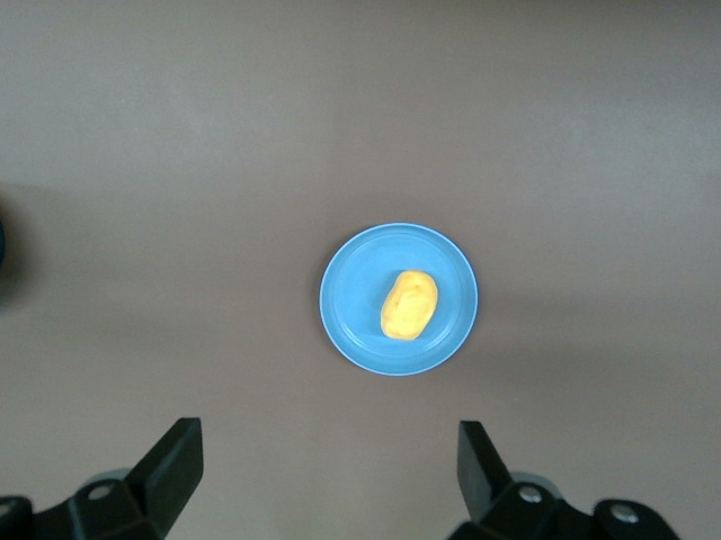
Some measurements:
The plate near (350,307) to the potato near (407,305), how far? (Unit: centimeters) Answer in JSON. -> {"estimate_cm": 8.3}
Give me the range from the camera to the plate near (350,307). (Unit: centimeters) Answer in JSON. -> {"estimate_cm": 56.7}
What's the z-distance of the potato near (407,305) from the camera? (Unit: centimeters) Answer in JSON. -> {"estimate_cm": 52.1}
How far does the spot at (423,285) lie from the point of view of this shot? (Unit: centimeters) Answer in JSON. -> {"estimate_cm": 52.9}
Could you estimate how far the spot at (481,286) is from the camera? (Unit: centimeters) Answer in JSON. -> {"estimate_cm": 56.8}
Check whether the distance from the camera to the spot at (101,122) is below 100 cm. Answer in JSON. -> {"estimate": true}
how far is the spot at (101,122) from the spot at (420,350) in real life
(Unit: centimeters) Answer in JSON. -> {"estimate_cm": 49.4}
